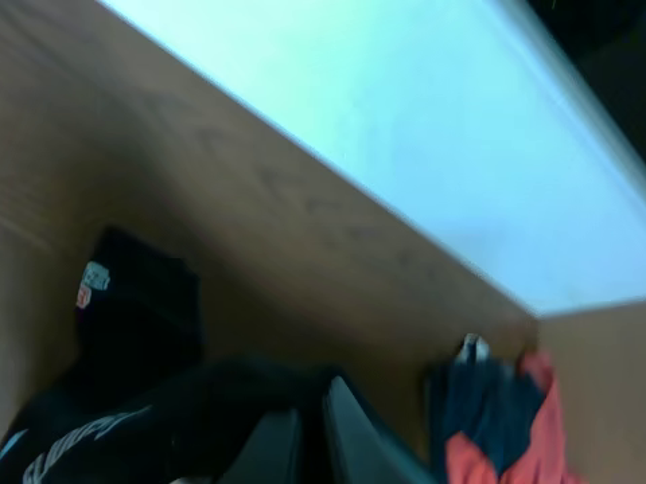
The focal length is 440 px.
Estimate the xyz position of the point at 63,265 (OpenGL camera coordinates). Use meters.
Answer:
(-0.281, -0.026, -0.466)

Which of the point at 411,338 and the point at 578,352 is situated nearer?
the point at 411,338

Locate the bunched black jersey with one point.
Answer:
(150, 391)

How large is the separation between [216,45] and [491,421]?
2.646 feet

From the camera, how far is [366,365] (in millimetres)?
719

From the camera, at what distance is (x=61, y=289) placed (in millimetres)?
458

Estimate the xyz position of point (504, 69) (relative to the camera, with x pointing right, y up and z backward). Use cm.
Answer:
(23.9, 22.9, -58.2)

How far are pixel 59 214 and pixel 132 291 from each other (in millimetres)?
116

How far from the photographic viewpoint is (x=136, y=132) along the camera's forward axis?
565 mm

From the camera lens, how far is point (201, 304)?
1.832ft

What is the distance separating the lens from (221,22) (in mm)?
587

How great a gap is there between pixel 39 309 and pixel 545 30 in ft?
2.221

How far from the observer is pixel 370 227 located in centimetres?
82.4

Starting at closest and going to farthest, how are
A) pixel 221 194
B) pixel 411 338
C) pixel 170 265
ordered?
1. pixel 170 265
2. pixel 221 194
3. pixel 411 338

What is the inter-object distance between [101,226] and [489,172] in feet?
1.992

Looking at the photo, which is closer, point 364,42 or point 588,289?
point 364,42

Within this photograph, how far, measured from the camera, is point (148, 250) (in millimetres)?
533

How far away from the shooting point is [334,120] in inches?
27.90
